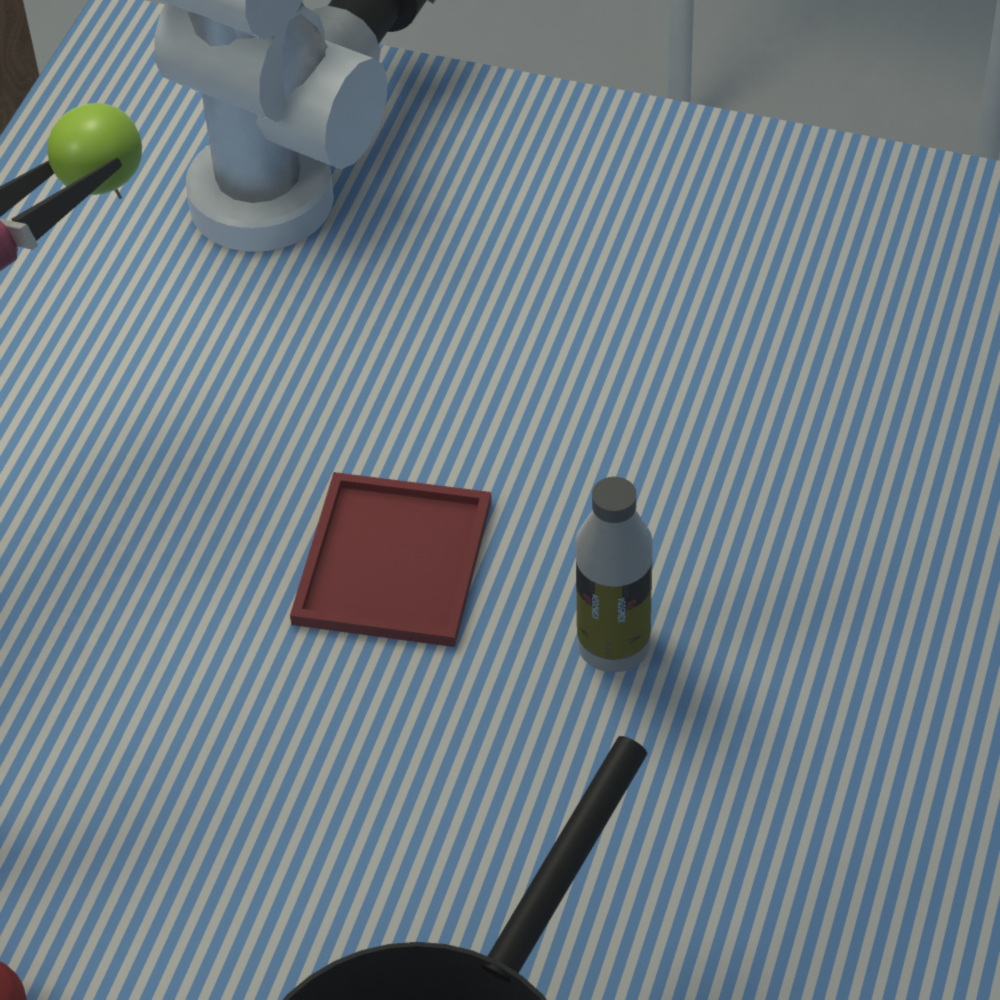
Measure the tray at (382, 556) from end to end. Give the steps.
Real span ~ 12.3 cm
Opposite edges: (310, 547), (474, 569)
Apparent span = sqrt((474 - 310)**2 + (569 - 547)**2) = 165 px
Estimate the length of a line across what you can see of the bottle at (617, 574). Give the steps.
Real span ~ 5.1 cm
Opposite edges: (576, 574), (651, 574)
Apparent span = 651 - 576 = 75 px
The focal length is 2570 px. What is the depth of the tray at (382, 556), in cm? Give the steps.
Distance from the camera = focal length * real span / apparent span = 2570 * 12.3 / 165 = 191.6 cm
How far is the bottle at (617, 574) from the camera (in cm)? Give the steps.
Distance from the camera = focal length * real span / apparent span = 2570 * 5.1 / 75 = 174.8 cm
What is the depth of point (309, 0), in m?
3.347
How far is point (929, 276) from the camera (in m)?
2.072
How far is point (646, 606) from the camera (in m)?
1.790
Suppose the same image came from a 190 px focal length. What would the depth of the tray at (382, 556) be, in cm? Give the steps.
Distance from the camera = focal length * real span / apparent span = 190 * 12.3 / 165 = 14.2 cm
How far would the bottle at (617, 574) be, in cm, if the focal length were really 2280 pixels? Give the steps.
Distance from the camera = focal length * real span / apparent span = 2280 * 5.1 / 75 = 155.0 cm
